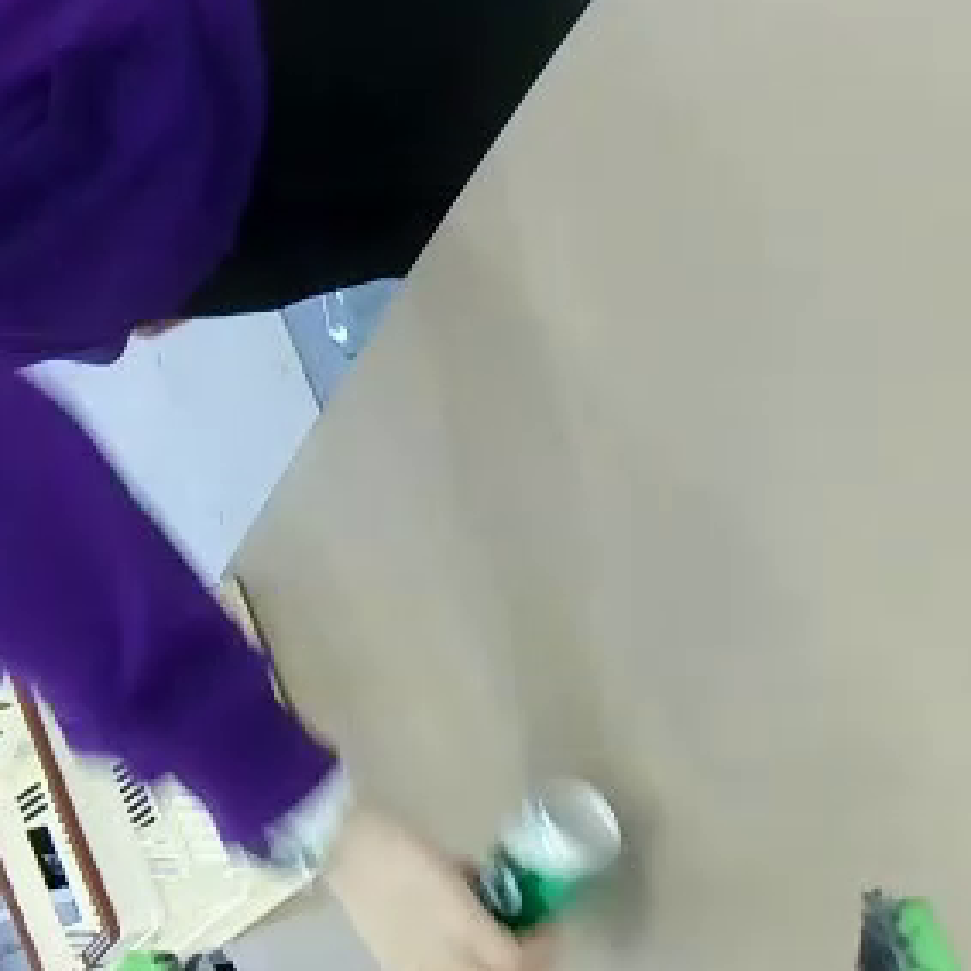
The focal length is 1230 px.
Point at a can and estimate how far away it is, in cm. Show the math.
Location: (560, 842)
Edge pixels: (516, 821), (581, 886)
Span in the image = √((581 - 516)² + (886 - 821)²) = 92 px
Physical span ≈ 5.1 cm
Depth = focal length · physical span / span in the image = 1230 · 5.1 / 92 = 68.2 cm
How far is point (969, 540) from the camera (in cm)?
46.8
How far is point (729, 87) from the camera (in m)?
0.506
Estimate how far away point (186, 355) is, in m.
3.009
